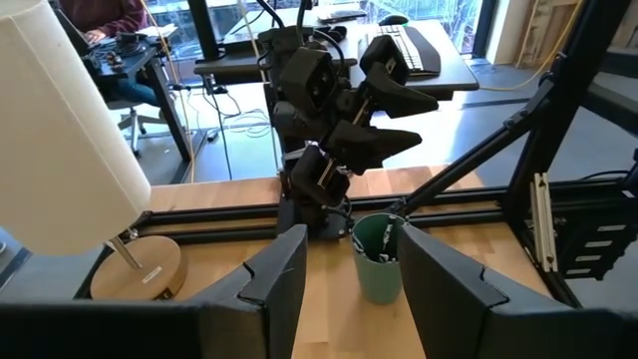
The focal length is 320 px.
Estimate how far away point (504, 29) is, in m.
2.912
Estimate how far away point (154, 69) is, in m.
1.787
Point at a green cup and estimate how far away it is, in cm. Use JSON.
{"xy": [380, 274], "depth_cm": 41.2}
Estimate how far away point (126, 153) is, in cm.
39.7
